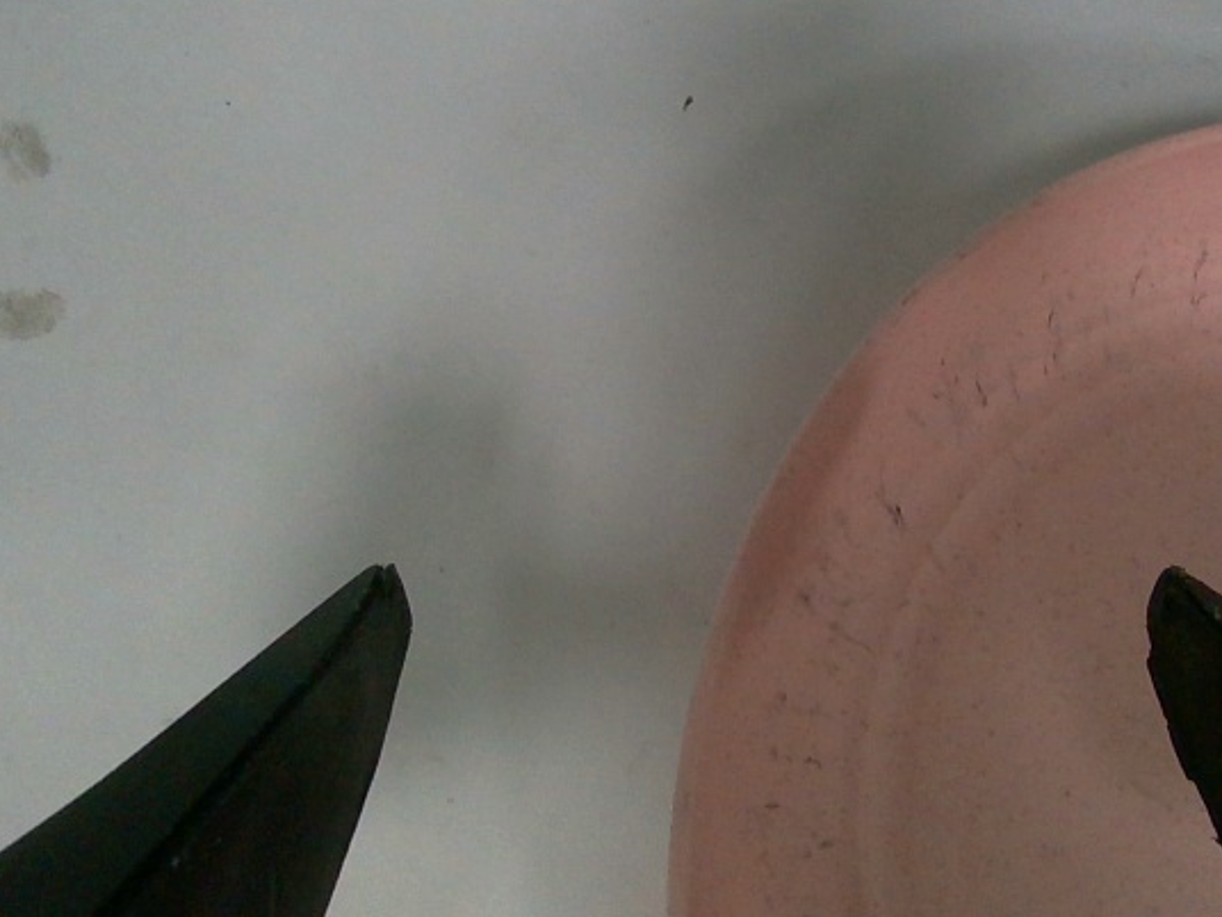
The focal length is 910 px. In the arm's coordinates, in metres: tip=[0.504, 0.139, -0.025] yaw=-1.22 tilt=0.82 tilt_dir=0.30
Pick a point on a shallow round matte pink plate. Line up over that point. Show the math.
Shallow round matte pink plate: pixel (1150, 379)
Spot straight below the gripper: (720, 594)
Offset right in the picture ≈ 0.076 m
Offset up in the picture ≈ 0.039 m
Picture right, in the arm's axes = (cos(yaw), sin(yaw)) = (cos(-1.22), sin(-1.22)) = (0.344, -0.939)
Picture up, in the arm's axes = (-sin(yaw), cos(yaw)) = (0.939, 0.344)
Move = offset right × picture right + offset up × picture up = 0.076 × (0.344, -0.939) + 0.039 × (0.939, 0.344) = (0.063, -0.058) m
Goal = tip + move = (0.504, 0.139) + (0.063, -0.058) = (0.567, 0.081) m
Length of the move = √(0.063² + (-0.058)²) = 0.086 m
Lined up to begin with (within 0.02 m)? 0.086 ≥ 0.02, so no
